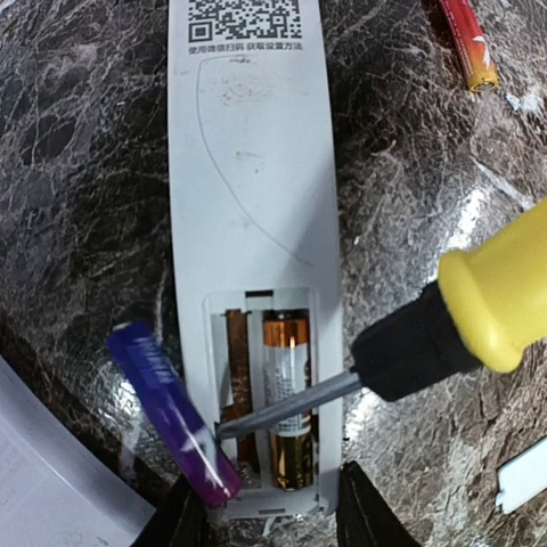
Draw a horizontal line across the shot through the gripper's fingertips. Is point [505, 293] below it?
No.
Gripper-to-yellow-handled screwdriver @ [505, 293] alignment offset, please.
Right: 26 millimetres, up: 69 millimetres.
